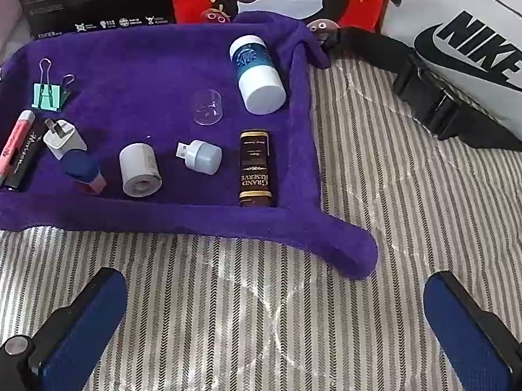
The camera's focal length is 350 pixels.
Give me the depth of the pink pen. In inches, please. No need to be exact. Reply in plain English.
Roughly 10 inches.

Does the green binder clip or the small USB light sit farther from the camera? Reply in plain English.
It's the green binder clip.

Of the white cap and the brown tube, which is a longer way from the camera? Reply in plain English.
I'd go with the white cap.

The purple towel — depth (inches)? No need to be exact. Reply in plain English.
I'd estimate 9 inches.

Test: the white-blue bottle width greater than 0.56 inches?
yes

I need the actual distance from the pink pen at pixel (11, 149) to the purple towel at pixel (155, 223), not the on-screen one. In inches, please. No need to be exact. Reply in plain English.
Estimated: 7 inches.

